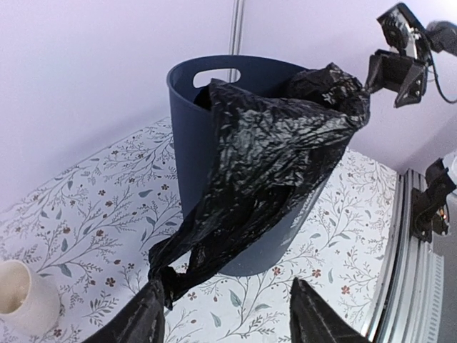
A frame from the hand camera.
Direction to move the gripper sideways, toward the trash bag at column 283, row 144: right.
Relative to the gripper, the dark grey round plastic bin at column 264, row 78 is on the right.
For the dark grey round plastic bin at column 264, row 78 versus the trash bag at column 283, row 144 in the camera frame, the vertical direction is up.
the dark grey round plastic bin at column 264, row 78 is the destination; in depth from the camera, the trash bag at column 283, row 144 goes farther
